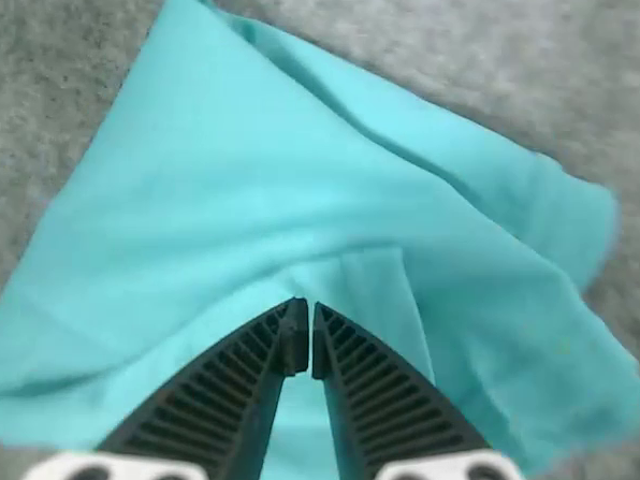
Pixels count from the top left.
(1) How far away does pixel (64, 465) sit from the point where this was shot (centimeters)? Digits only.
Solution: 7
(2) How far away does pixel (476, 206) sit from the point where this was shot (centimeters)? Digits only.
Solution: 16
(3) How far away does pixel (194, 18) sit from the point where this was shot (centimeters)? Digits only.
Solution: 15
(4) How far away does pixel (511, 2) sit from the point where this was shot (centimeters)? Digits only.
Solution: 17
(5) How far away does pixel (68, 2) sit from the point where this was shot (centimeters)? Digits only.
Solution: 17
